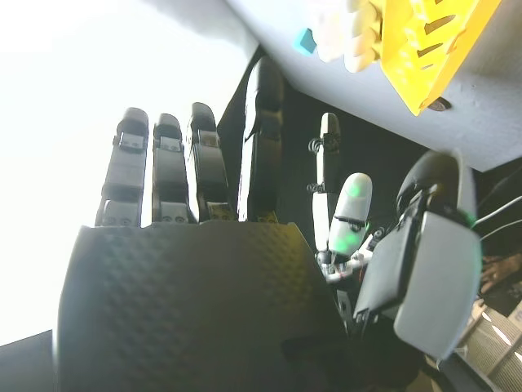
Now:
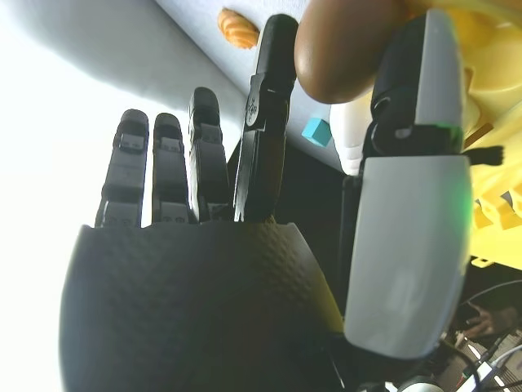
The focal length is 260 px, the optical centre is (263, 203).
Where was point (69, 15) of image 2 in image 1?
out of view
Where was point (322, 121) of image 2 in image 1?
[308, 29]
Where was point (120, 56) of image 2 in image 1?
out of view
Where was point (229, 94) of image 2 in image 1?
[233, 24]
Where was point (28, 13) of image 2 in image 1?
out of view
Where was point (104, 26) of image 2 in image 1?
out of view
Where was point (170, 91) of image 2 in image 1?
[186, 14]
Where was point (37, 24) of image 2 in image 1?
out of view
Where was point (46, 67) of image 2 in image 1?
out of view
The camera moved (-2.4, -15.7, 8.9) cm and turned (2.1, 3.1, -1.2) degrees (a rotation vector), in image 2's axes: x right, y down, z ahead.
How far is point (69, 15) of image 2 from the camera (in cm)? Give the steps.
Same point in image 1: out of view, so can't triangulate
Depth by eye ≈ 22.3 cm
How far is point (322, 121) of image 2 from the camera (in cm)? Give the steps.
Same point in image 1: (308, 29)
Lens distortion: small
With the camera's turn undone = (308, 29) rotated by (-2.1, -3.1, 1.2) degrees = (296, 45)
Disparity in y = 45 − 121 = -76 px
Pixels from centre = 45 − 203 = -158 px
Depth = (focal length × move down − pixels from centre × move ahead) / disparity = (260 × (-15.7) − (-158) × 8.9) / (-76) = (-4082 − (-1406.2)) / (-76) = -2675.8 / (-76) = 35.2 cm
